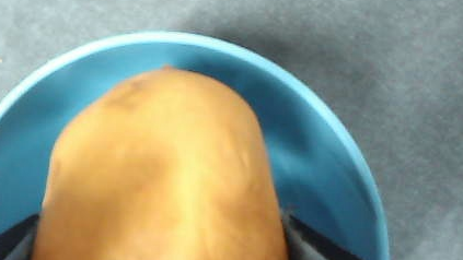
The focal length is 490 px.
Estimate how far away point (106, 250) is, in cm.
9.1
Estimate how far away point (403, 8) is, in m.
0.177
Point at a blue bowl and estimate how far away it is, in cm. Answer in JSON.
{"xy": [324, 180], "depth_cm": 15.3}
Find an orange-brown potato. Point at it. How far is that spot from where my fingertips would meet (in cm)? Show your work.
Where the fingertips would meet: pixel (167, 225), depth ≈ 13.4 cm
Orange-brown potato: pixel (161, 258), depth ≈ 8.8 cm
Ahead = object depth - fingertip depth = 8.8 - 13.4 = -4.6 cm
Right of the fingertips ≈ -0.1 cm
Down from the fingertips ≈ -0.3 cm
Straight-line distance = sqrt(ahead^2 + right^2 + down^2) = sqrt((-4.6)^2 + (-0.1)^2 + (-0.3)^2) = 4.6 cm
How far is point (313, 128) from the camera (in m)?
0.143
